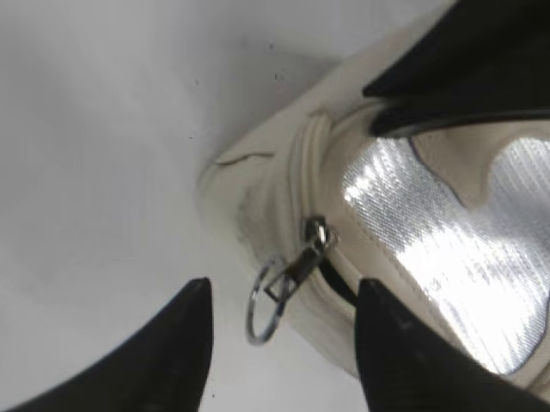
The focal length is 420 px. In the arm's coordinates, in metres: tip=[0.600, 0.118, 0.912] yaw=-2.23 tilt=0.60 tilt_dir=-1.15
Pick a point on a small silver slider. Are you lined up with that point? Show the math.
Small silver slider: at (316, 236)
Going straight down, the gripper lands at: (206, 283)
Gap right in the picture ~ 0.010 m
Gap up in the picture ~ 0.023 m
Picture right, in the arm's axes = (cos(yaw), sin(yaw)) = (cos(-2.23), sin(-2.23)) = (-0.612, -0.790)
Picture up, in the arm's axes = (-sin(yaw), cos(yaw)) = (0.790, -0.612)
Move = gap right * picture right + gap up * picture up = 0.010 * (-0.612, -0.790) + 0.023 * (0.790, -0.612) = (0.012, -0.022) m
New position = tip + move = (0.600, 0.118) + (0.012, -0.022) = (0.612, 0.096) m
Distance to move = sqrt(0.012**2 + (-0.022)**2) = 0.025 m
Lined up (within 0.02 m)? 0.025 >= 0.02, so no
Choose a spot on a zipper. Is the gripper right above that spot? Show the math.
Zipper: at (302, 184)
Going straight down, the gripper lands at: (206, 283)
Gap right in the picture ~ 0.006 m
Gap up in the picture ~ 0.038 m
Picture right, in the arm's axes = (cos(yaw), sin(yaw)) = (cos(-2.23), sin(-2.23)) = (-0.612, -0.790)
Picture up, in the arm's axes = (-sin(yaw), cos(yaw)) = (0.790, -0.612)
Move = gap right * picture right + gap up * picture up = 0.006 * (-0.612, -0.790) + 0.038 * (0.790, -0.612) = (0.026, -0.028) m
New position = tip + move = (0.600, 0.118) + (0.026, -0.028) = (0.626, 0.090) m
Distance to move = sqrt(0.026**2 + (-0.028)**2) = 0.038 m
Lined up (within 0.02 m)? 0.038 >= 0.02, so no
